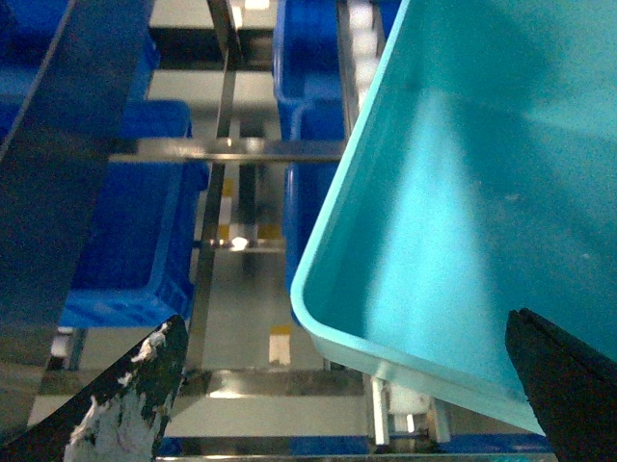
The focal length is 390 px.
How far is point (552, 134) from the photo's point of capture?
301 mm

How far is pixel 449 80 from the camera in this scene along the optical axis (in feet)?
1.00

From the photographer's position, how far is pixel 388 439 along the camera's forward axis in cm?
21.4

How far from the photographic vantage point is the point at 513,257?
244 millimetres

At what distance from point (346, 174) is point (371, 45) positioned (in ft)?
0.84

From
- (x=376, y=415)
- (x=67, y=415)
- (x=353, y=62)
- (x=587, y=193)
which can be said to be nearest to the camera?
(x=67, y=415)

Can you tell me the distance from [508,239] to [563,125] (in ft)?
0.41

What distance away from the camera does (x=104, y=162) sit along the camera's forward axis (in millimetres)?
310

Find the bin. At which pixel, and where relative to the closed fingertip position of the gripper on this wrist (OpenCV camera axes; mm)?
[473, 182], offset (102, -62, 173)

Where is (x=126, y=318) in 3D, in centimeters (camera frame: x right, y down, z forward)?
(-25.7, 10.9, 53.1)

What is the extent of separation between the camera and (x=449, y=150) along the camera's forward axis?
0.936ft

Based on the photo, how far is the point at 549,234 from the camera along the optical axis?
0.840 ft

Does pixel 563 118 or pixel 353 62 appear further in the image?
pixel 353 62

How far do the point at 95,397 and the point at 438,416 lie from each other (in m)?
0.20

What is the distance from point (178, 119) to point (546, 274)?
537 mm

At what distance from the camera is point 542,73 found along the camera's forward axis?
0.28 meters

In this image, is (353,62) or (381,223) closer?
(381,223)

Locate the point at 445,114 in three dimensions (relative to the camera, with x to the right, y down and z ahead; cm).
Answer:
(10.1, -9.8, 30.3)
